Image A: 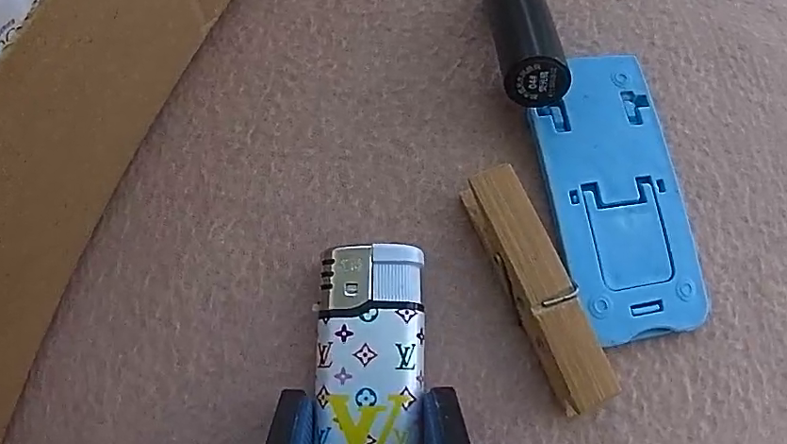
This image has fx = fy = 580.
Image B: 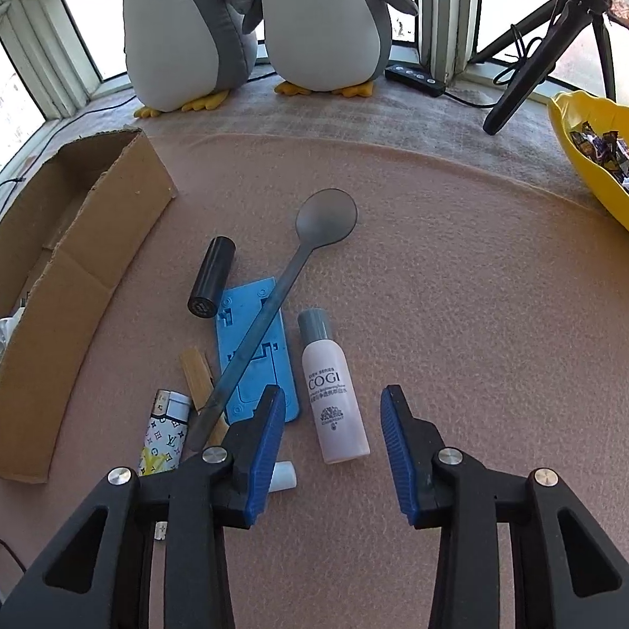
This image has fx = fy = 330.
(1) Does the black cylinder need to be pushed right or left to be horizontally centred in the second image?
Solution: right
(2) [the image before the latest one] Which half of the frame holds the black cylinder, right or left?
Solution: right
